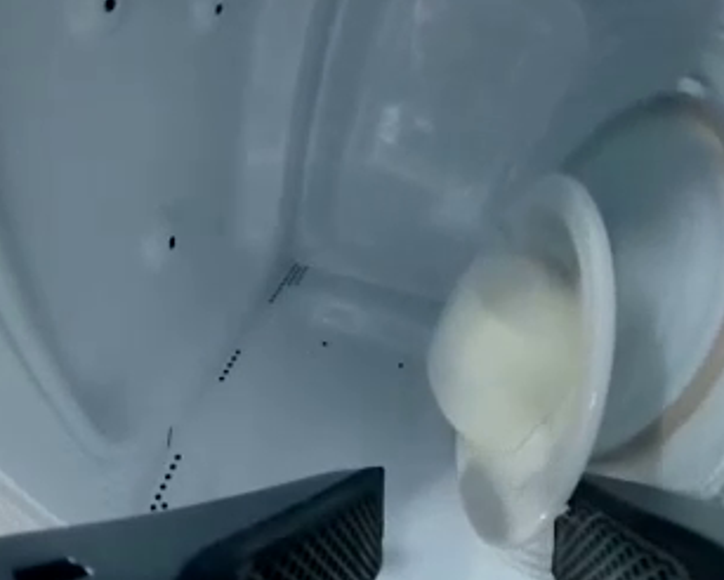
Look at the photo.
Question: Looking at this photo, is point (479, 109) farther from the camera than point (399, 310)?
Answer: no

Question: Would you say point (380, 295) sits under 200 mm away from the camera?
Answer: no

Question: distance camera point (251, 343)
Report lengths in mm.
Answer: 265

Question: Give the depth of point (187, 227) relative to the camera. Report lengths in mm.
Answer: 201

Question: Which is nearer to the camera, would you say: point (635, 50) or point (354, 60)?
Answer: point (635, 50)

